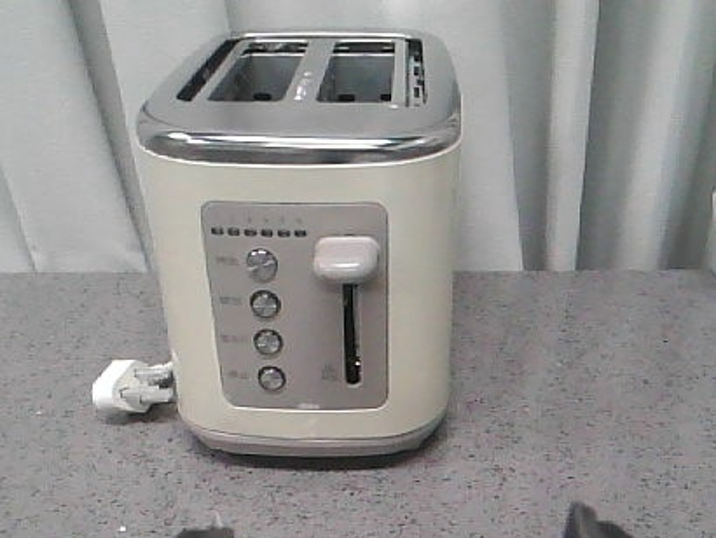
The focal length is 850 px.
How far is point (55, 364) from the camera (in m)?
0.56
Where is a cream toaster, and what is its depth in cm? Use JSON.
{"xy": [299, 156], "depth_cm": 36.5}
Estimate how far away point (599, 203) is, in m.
0.68
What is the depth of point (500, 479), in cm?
45.7
